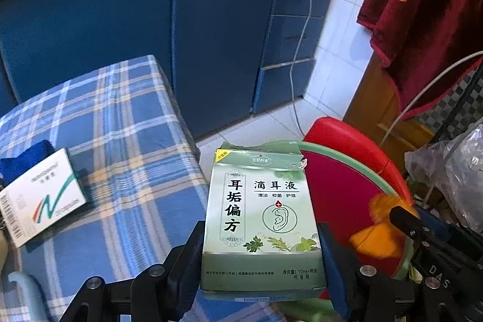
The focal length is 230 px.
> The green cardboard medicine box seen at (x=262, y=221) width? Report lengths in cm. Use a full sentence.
Width-wise, the green cardboard medicine box seen at (x=262, y=221) comes in at 5.5 centimetres.
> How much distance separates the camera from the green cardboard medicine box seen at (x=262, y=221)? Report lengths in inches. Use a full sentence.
In camera coordinates, the green cardboard medicine box seen at (x=262, y=221) has a depth of 4.3 inches.
